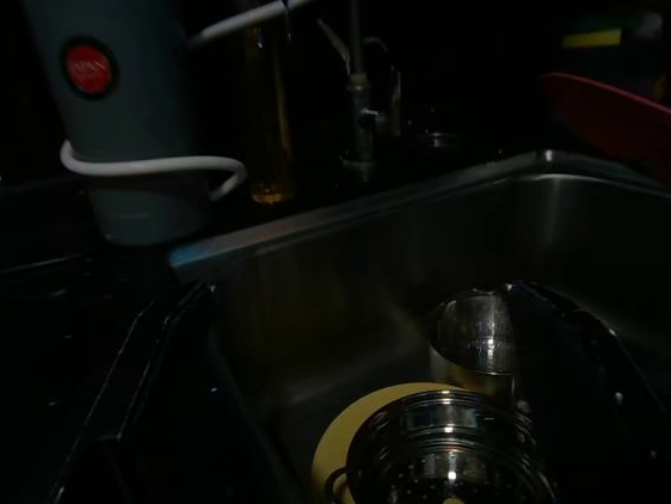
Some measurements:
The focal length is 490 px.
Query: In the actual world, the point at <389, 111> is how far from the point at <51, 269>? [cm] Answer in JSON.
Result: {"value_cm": 36.5}
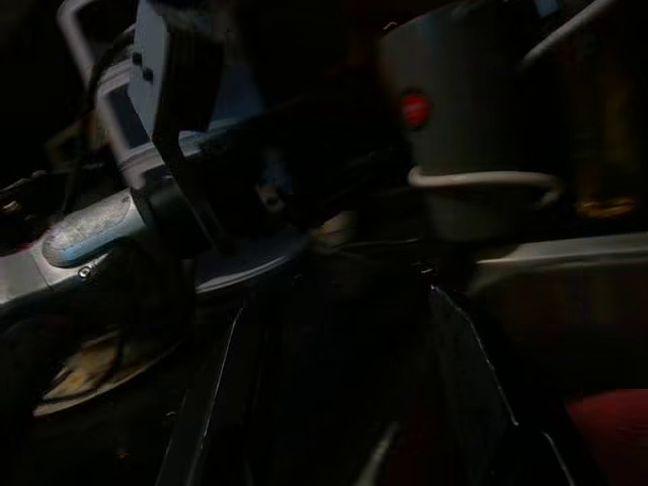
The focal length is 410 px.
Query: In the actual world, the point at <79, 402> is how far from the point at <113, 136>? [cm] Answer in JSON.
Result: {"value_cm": 33.9}
